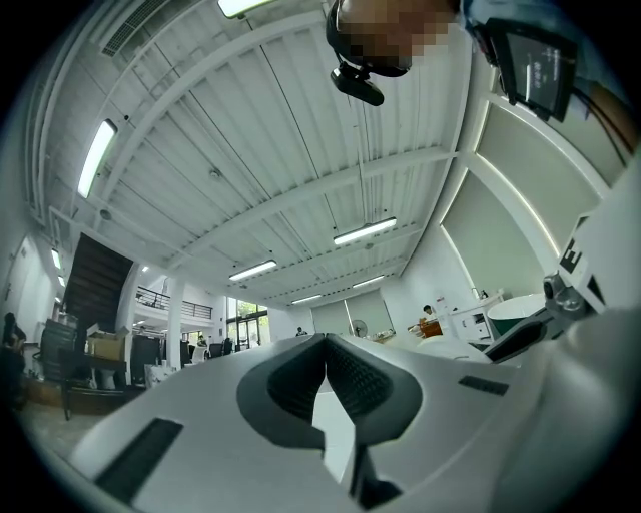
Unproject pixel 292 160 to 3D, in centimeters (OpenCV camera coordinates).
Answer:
(-36.2, -116.8, 161.9)

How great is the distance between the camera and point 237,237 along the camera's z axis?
2.532m

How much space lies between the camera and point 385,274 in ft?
16.629

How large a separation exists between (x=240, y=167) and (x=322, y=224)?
5.306 ft

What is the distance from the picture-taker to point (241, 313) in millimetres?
5035

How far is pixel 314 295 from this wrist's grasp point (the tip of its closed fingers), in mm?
5098

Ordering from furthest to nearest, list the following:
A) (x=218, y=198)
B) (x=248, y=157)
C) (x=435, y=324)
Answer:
(x=435, y=324) > (x=218, y=198) > (x=248, y=157)

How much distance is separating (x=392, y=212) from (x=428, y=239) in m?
1.587

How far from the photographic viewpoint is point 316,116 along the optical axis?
1.221 meters

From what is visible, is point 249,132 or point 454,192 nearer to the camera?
point 249,132

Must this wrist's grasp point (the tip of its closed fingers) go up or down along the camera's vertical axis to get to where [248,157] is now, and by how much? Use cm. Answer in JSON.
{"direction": "up", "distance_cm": 119.7}

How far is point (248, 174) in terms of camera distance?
63.88 inches

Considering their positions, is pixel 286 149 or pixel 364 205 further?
pixel 364 205

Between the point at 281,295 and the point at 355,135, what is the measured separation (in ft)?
16.061

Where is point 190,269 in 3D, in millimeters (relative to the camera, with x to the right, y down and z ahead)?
(-3142, 262, 2927)

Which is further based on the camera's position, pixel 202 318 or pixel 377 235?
pixel 202 318

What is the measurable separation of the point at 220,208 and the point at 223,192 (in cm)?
29.8

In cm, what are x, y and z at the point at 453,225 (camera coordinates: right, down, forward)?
(269.8, -66.8, 254.7)

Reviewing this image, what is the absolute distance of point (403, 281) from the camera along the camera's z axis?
507.1 centimetres

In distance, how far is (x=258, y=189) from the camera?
184.6cm

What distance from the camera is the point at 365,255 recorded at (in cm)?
417.0

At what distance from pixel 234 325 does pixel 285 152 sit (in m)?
5.698

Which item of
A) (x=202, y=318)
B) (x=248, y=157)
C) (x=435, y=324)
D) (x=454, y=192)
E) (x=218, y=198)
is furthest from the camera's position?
(x=202, y=318)

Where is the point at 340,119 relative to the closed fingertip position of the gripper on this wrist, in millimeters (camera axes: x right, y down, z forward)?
(171, -1525, 1165)

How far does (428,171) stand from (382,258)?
2.892m

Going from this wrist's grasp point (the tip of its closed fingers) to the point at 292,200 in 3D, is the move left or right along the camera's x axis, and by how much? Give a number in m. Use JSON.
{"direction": "left", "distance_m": 0.406}

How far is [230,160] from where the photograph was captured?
140.2 centimetres
